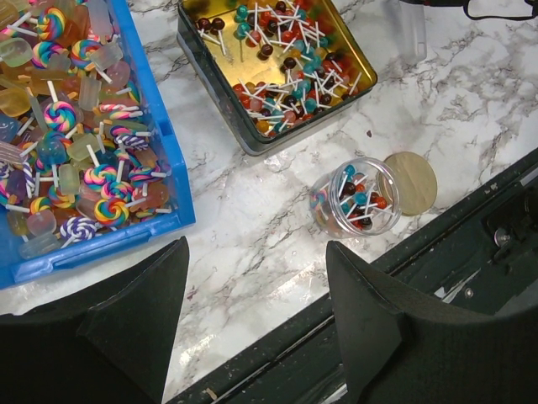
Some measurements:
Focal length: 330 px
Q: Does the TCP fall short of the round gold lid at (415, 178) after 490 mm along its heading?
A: no
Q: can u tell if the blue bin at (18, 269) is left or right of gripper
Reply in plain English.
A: In this image, the blue bin at (18, 269) sits on the gripper's left.
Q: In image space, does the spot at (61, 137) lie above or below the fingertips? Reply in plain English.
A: The spot at (61, 137) appears above the fingertips in the picture.
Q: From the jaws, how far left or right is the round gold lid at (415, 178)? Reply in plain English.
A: The side offset from the fingertips to the round gold lid at (415, 178) works out to 193 mm right.
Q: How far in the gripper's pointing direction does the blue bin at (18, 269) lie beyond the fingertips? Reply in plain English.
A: The axial distance from the jaws to the blue bin at (18, 269) is 39 mm.
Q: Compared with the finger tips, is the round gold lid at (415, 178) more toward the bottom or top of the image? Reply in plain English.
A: The round gold lid at (415, 178) is closer to the top edge than the finger tips.
